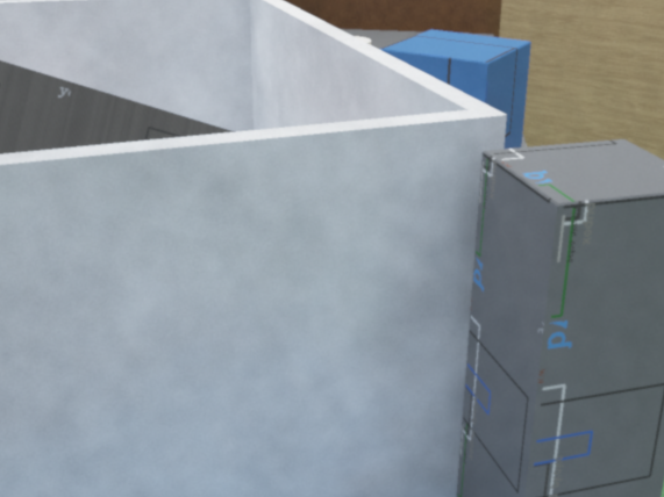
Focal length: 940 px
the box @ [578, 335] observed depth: 395 mm
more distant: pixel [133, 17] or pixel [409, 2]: pixel [409, 2]
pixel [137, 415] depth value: 429 mm
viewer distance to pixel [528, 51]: 614 mm
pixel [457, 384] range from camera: 490 mm
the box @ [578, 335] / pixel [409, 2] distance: 1450 mm
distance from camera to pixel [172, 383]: 429 mm
